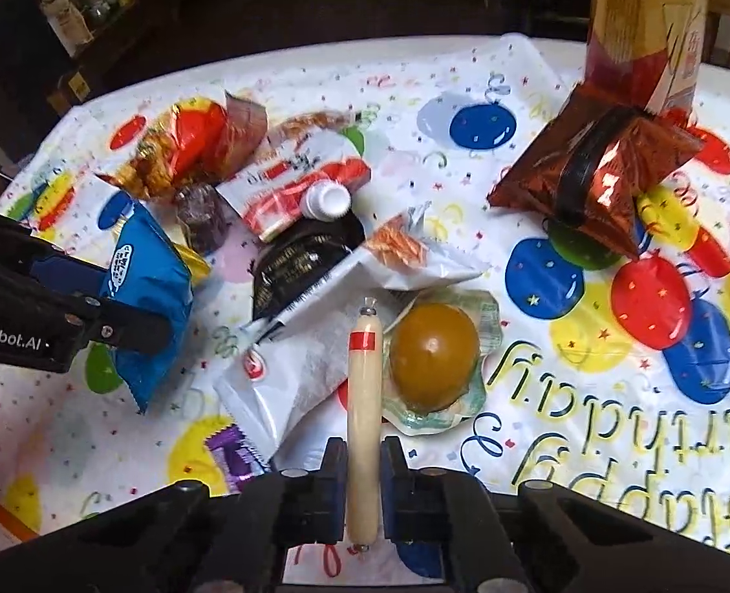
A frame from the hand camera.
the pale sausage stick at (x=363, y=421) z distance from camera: 141 mm
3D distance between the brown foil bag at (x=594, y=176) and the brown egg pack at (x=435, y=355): 113 mm
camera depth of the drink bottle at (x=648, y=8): 179 mm
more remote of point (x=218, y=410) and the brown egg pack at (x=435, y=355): point (x=218, y=410)
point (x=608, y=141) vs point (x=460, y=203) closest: point (x=608, y=141)
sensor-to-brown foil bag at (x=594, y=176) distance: 202 mm
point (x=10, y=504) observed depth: 220 mm
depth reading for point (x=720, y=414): 166 mm
